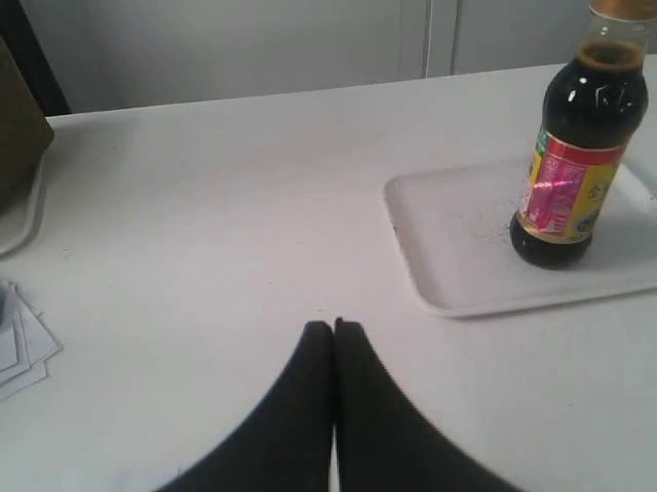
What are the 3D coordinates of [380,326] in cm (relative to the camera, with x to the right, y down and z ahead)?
(4.4, 8.6, 41.9)

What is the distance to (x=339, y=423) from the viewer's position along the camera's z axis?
90 mm

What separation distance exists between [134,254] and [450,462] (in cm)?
48.5

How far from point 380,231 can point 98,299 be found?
0.272 metres

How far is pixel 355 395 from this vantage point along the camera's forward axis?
83 millimetres

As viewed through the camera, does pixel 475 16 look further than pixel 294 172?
Yes

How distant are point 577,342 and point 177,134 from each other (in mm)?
525

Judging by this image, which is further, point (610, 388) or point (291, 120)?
point (291, 120)

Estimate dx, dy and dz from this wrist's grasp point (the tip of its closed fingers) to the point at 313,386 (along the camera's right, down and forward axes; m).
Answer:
(-0.004, -0.004, -0.034)

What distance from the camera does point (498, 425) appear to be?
0.350 metres

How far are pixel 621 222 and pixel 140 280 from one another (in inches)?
18.17

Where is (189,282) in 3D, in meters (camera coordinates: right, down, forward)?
(-0.128, 0.055, 0.471)

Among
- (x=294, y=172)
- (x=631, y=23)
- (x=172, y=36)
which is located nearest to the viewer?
(x=631, y=23)

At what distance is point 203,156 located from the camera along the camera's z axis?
2.069ft

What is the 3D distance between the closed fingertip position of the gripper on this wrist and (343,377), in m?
0.031

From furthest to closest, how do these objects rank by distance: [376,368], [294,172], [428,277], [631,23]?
1. [294,172]
2. [428,277]
3. [631,23]
4. [376,368]

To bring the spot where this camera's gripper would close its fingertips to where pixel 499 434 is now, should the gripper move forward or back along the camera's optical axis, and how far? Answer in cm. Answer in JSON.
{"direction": "forward", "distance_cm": 22.5}

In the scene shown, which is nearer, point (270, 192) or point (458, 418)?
point (458, 418)

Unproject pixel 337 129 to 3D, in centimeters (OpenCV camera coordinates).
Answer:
(1.4, -12.2, 65.7)

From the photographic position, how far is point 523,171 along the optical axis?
559 millimetres

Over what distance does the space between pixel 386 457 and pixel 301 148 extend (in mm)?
578

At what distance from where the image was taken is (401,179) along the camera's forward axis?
55.8cm

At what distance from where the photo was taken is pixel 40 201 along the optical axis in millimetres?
569

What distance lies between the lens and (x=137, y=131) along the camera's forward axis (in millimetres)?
688

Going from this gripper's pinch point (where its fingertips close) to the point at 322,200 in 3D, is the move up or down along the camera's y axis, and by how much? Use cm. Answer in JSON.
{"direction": "up", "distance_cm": 5.7}

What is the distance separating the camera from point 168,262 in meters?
0.493

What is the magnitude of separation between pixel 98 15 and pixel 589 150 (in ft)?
3.265
